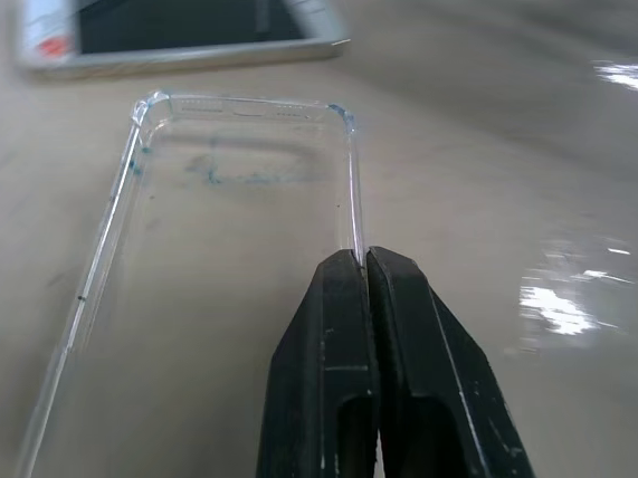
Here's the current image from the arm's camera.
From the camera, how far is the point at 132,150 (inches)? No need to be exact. 6
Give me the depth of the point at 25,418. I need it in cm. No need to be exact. 9
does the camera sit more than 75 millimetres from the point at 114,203 Yep
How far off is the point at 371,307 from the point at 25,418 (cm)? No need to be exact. 8
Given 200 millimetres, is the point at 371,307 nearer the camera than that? Yep
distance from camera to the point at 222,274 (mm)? 120
